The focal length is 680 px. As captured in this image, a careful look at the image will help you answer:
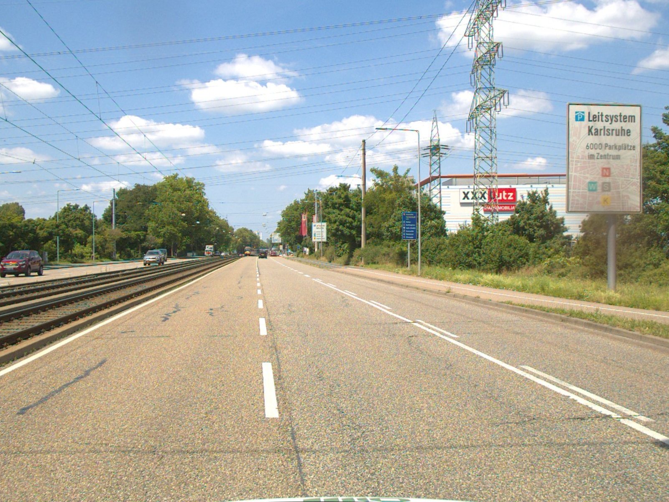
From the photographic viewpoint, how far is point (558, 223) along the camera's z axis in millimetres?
63791

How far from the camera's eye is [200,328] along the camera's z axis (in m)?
13.3

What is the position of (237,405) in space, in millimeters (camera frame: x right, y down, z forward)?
(-964, 1467, 6714)

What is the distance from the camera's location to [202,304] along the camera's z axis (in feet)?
63.4

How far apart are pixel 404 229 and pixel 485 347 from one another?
119 ft

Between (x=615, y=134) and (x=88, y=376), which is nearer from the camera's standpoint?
(x=88, y=376)

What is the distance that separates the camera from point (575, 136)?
2084cm

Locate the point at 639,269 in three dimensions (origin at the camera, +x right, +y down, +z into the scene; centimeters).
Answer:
(1307, 74, 2921)

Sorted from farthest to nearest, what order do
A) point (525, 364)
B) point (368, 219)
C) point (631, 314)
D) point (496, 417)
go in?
point (368, 219) → point (631, 314) → point (525, 364) → point (496, 417)

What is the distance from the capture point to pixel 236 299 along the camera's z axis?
70.3ft

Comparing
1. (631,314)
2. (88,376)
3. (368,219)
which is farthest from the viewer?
(368,219)

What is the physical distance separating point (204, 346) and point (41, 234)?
68692 millimetres

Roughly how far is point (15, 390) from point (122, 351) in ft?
9.41

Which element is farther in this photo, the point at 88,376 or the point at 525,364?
the point at 525,364

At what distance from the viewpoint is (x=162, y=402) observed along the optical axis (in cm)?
685

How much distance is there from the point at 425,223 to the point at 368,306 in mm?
31918

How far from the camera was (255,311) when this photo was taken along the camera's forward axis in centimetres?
1725

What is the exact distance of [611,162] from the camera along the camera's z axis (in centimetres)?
2095

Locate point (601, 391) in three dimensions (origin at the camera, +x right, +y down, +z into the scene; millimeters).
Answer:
(2990, 1499, 7651)

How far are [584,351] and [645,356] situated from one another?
847 millimetres

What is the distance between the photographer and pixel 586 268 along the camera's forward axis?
32261 mm

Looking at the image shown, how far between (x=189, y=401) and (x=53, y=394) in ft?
5.20

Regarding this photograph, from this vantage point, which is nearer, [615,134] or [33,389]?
[33,389]
